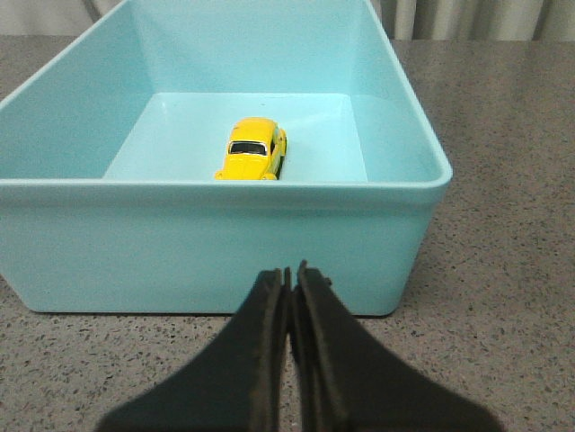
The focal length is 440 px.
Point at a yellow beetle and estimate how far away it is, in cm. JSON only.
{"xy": [256, 148], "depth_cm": 33.7}
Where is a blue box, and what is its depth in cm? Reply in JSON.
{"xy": [119, 222], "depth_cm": 20.6}
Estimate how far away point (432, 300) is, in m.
0.267
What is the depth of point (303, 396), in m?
0.098
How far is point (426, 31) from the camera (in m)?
0.655
